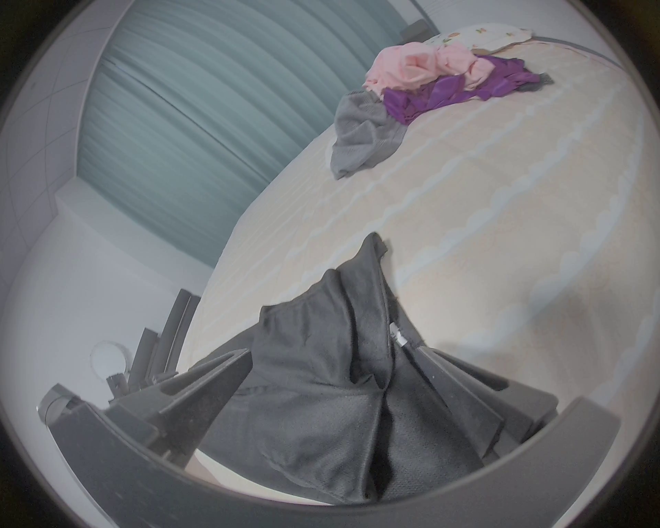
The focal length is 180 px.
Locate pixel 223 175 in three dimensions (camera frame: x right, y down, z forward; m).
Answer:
(-0.958, -0.796, 1.359)

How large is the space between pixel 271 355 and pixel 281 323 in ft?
0.138

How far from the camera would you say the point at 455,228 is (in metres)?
0.132

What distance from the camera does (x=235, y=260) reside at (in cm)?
62.5

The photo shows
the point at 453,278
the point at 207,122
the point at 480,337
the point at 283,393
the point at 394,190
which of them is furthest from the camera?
the point at 207,122

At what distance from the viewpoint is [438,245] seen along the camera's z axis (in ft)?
0.451

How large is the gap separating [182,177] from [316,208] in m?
1.801

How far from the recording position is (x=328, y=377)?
5.13 inches

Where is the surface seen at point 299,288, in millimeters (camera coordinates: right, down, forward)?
(-41, 33, 243)

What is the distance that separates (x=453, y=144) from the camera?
0.574ft

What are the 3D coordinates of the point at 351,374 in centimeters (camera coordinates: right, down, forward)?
(1.7, 8.4, 12.3)

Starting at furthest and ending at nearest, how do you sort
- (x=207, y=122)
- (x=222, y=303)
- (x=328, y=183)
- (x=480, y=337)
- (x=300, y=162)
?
(x=207, y=122)
(x=300, y=162)
(x=222, y=303)
(x=328, y=183)
(x=480, y=337)

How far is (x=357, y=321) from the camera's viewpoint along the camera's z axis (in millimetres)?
151

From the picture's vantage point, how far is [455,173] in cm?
15.6

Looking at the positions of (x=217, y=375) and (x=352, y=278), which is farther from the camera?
(x=352, y=278)

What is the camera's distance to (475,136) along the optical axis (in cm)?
15.5

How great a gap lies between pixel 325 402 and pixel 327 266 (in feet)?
0.495

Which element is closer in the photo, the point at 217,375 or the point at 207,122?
the point at 217,375

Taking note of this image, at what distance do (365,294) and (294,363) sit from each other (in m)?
0.102

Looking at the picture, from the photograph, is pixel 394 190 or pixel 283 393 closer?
pixel 283 393

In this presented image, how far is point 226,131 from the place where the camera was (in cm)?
109.8

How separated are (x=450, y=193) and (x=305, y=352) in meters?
0.214

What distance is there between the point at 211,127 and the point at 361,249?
1691 mm
